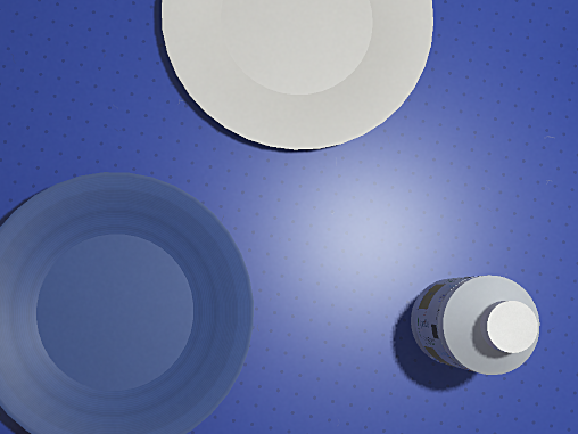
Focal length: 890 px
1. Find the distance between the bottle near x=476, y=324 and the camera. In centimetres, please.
The distance between the camera and the bottle near x=476, y=324 comes out to 53.5 centimeters.
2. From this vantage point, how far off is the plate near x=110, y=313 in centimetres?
The depth at the plate near x=110, y=313 is 61.6 centimeters.
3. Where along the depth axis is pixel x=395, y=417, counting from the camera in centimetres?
The z-distance from the camera to pixel x=395, y=417 is 63.2 centimeters.
